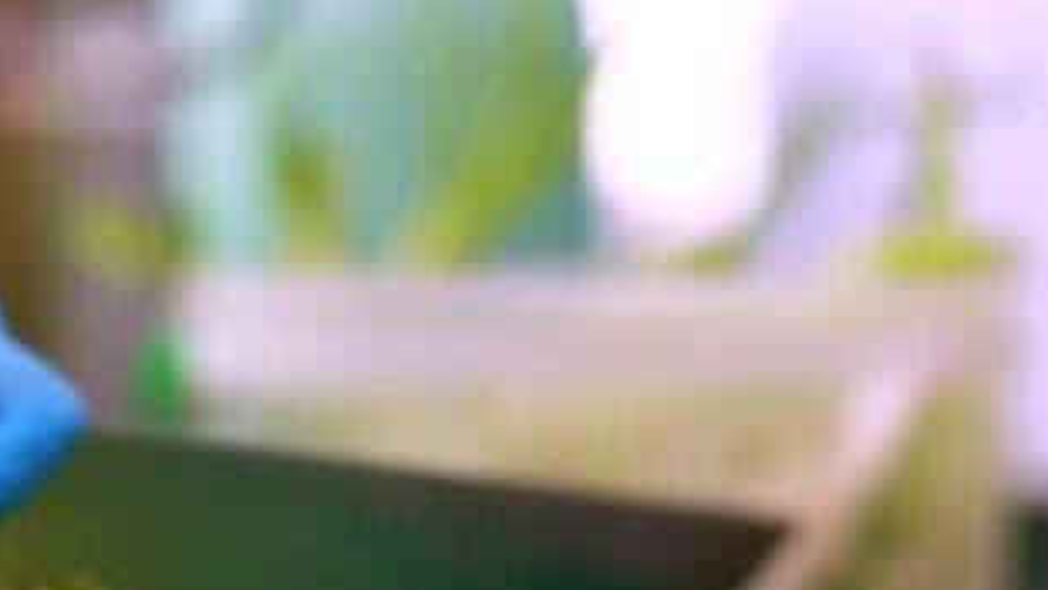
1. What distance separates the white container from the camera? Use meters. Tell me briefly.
About 1.22 metres from the camera.
